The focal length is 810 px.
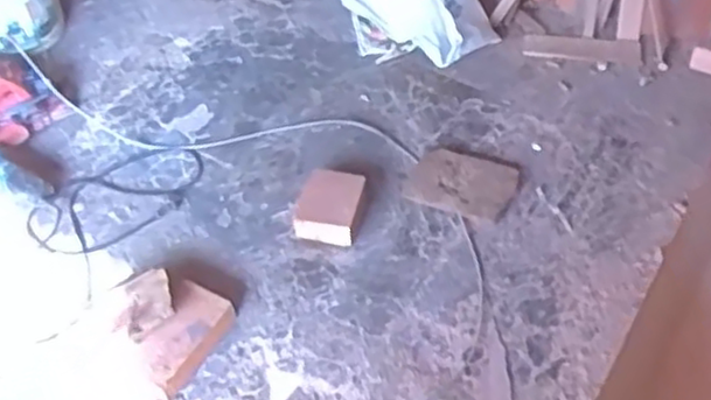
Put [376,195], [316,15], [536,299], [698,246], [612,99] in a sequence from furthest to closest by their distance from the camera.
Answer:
[316,15] > [612,99] > [376,195] > [536,299] > [698,246]

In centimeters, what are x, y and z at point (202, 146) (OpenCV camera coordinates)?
(-37.0, -13.0, 195.9)

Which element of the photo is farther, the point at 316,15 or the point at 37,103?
the point at 316,15

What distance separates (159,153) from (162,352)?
1.917 feet

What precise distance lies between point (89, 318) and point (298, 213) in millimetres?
486

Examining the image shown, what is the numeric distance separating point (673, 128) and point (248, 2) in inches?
47.28

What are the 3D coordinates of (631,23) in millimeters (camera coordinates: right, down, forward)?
(742, -475, 2175)

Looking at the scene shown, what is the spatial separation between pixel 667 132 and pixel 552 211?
0.410 metres

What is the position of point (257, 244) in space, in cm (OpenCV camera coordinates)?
(-21.4, 9.6, 177.3)

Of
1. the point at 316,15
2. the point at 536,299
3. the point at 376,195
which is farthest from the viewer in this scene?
the point at 316,15

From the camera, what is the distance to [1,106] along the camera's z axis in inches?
75.71

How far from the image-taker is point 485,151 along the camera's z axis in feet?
6.407

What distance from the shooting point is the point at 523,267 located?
5.633 feet

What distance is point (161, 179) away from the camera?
6.282 ft

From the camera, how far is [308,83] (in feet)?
6.961

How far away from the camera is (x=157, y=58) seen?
2.187 meters

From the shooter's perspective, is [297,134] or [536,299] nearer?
[536,299]

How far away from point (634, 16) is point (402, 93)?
67.5cm

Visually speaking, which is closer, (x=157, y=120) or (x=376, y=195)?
(x=376, y=195)

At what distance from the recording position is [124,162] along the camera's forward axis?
76.35 inches

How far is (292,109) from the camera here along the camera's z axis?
2.025m

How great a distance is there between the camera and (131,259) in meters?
1.769

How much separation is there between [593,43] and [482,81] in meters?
0.340
